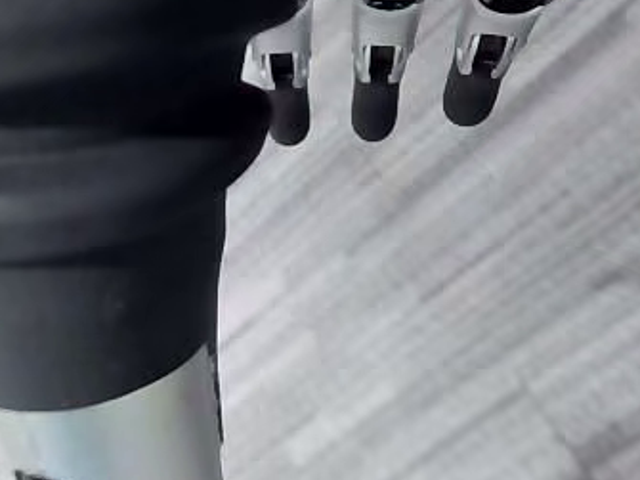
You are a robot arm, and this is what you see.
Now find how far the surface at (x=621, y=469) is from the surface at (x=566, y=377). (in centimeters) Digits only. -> 9.4
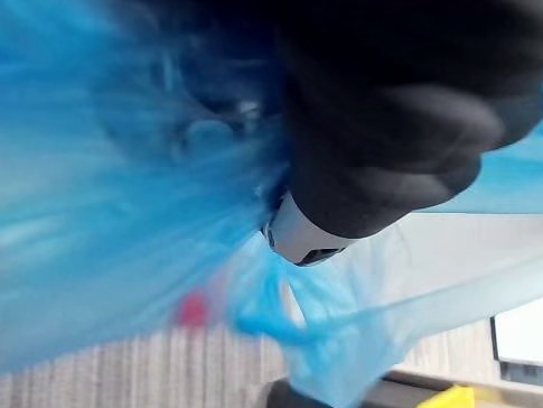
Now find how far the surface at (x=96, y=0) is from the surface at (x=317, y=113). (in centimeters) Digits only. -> 6.1
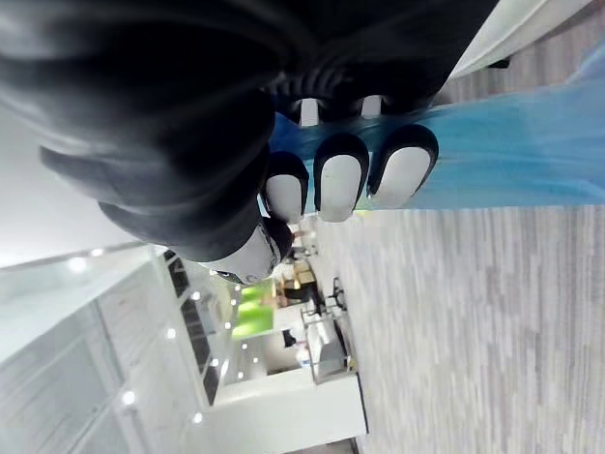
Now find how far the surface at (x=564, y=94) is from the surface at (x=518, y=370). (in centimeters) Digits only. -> 132.7
